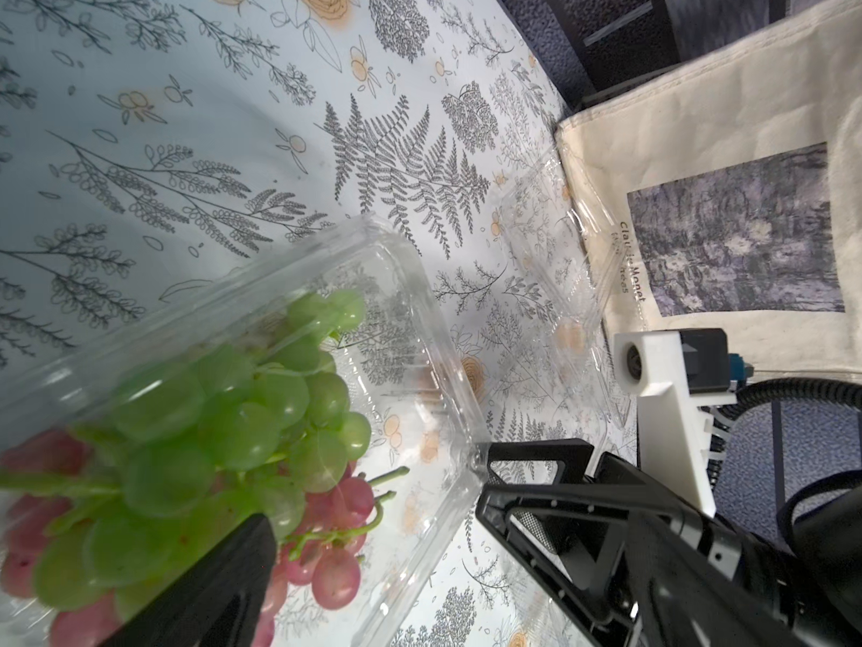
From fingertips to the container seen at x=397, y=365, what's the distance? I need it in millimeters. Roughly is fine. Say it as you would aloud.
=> one hundred forty-two millimetres
